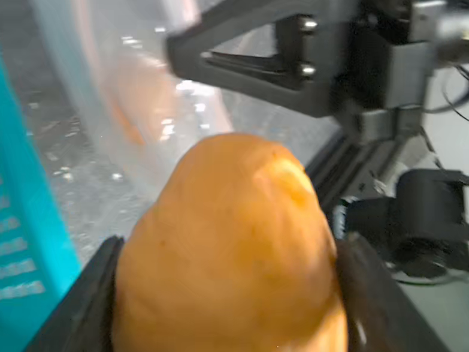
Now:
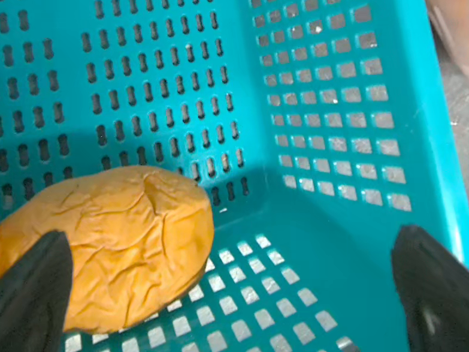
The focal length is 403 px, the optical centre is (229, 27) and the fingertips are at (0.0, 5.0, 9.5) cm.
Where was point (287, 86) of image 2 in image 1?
out of view
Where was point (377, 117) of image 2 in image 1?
[7, 221]
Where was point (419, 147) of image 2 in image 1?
[32, 236]
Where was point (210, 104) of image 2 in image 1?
out of view
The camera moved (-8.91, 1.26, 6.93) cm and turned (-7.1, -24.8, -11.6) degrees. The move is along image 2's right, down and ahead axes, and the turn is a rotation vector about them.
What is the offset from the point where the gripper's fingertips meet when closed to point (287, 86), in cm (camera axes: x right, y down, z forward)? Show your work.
Same point in image 1: out of view, so can't triangulate
Estimated depth ≈ 21.5 cm
Right of the camera ≈ 3.1 cm
Down from the camera ≈ 2.9 cm
From the fingertips = (right, down, depth) - fingertips = (3.1, 2.9, 21.5) - (0.0, 5.0, 9.5) = (3.1, -2.1, 12.0) cm
Between the fingers? no
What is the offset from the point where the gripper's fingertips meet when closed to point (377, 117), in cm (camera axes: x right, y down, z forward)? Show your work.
Same point in image 1: (7, 221)
Lens distortion: small
With the camera's turn undone = (7, 221) rotated by (7.1, 24.8, 11.6) degrees = (181, 118)
Parallax in x = 181 - 377 = -196 px
Pixels from centre = 181 - 229 = -48 px
Depth = (focal length * move right - pixels from centre * move ahead) / parallax = (403 * (-8.91) - (-48) * 6.93) / (-196) = (-3590.73 - (-332.64)) / (-196) = -3258.09 / (-196) = 16.6 cm
Right of the camera ≈ 6.1 cm
Down from the camera ≈ 3.5 cm
From the fingertips = (right, down, depth) - fingertips = (6.1, 3.5, 16.6) - (0.0, 5.0, 9.5) = (6.1, -1.5, 7.1) cm
Between the fingers? no
